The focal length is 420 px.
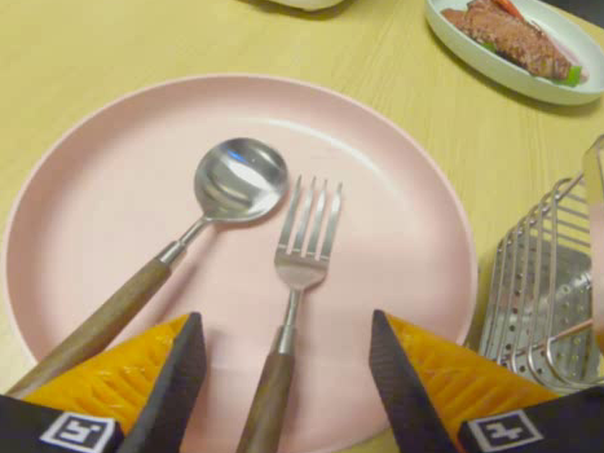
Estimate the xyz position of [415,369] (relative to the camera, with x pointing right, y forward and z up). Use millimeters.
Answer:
(33, 115, -49)

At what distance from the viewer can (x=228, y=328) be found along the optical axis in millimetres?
186

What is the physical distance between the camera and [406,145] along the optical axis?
0.730 feet

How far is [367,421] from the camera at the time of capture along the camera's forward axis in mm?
152

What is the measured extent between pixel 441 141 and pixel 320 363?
0.182m

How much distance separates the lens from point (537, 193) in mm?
255

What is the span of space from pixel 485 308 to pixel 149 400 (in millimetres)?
170

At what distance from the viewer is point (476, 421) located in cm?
7.7

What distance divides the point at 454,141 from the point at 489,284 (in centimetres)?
11.6

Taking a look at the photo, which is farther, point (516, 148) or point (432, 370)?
point (516, 148)

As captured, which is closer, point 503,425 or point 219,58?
point 503,425

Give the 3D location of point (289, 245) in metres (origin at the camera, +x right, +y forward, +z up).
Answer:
(-0.006, 0.209, -0.011)

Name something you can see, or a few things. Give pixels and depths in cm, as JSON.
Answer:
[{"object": "fork", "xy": [281, 333], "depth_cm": 17.5}, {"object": "spoon", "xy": [188, 241], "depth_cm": 19.1}, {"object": "pink plate", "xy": [109, 189], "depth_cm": 20.8}]

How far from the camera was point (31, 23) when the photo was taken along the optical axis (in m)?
0.291

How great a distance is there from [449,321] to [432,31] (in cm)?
30.4

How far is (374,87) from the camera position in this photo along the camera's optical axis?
29.0cm

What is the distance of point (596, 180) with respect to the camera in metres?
0.116

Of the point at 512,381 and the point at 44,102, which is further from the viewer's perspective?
the point at 44,102
